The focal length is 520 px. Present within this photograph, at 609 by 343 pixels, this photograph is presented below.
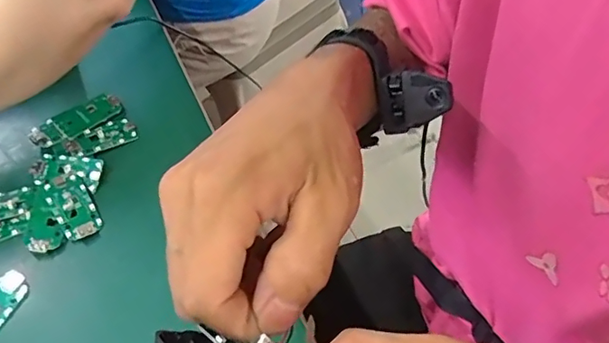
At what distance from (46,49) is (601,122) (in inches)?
15.75

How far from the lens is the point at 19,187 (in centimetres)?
45.1

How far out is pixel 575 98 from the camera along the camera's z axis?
0.837 feet

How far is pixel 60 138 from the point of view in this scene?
1.575ft

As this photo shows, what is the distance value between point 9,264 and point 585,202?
0.410 metres

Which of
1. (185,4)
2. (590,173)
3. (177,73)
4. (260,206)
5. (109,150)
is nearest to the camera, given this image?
(260,206)

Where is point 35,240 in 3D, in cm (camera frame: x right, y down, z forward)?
(-21.5, 5.5, 41.2)

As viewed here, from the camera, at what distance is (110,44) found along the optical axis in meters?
0.543

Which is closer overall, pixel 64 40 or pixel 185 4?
pixel 64 40

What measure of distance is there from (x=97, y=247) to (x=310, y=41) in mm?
704

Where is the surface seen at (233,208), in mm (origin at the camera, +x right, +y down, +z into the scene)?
(-25, 13, 181)

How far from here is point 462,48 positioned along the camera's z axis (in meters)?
0.343

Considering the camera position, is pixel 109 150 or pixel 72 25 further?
pixel 109 150

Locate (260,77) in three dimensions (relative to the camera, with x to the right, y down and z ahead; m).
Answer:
(-0.082, -0.176, 0.963)

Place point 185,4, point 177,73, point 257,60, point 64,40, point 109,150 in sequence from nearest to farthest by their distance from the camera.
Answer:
1. point 64,40
2. point 109,150
3. point 177,73
4. point 185,4
5. point 257,60

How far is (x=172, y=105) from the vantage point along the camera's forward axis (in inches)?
20.92

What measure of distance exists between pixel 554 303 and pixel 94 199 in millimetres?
362

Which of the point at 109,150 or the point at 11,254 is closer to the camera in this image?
the point at 11,254

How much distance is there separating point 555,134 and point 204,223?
0.645ft

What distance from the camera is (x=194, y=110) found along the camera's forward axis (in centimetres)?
52.8

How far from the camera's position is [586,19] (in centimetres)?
23.7

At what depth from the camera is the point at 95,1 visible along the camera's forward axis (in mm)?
440

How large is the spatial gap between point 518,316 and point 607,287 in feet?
0.363
